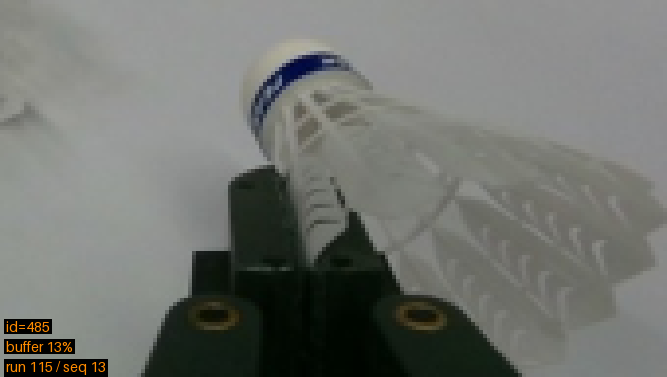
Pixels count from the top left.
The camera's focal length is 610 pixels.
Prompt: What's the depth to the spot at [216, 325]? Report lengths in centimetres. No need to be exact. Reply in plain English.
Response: Looks like 7 cm.

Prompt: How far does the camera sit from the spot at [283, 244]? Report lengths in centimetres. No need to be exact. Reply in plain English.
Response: 8 cm, roughly.

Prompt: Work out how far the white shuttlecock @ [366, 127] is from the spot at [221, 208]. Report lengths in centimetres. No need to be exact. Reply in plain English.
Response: Best guess: 7 cm.

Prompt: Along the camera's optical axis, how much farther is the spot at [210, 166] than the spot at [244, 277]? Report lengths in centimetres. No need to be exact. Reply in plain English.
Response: Around 9 cm deeper.

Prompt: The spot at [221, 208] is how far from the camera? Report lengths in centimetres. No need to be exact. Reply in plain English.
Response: Approximately 16 cm.

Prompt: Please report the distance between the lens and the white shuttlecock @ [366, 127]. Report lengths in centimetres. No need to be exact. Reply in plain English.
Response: Its depth is about 11 cm.

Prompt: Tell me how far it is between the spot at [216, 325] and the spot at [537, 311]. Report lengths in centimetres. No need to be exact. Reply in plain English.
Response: They're about 8 cm apart.

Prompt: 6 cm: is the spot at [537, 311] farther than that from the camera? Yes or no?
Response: Yes

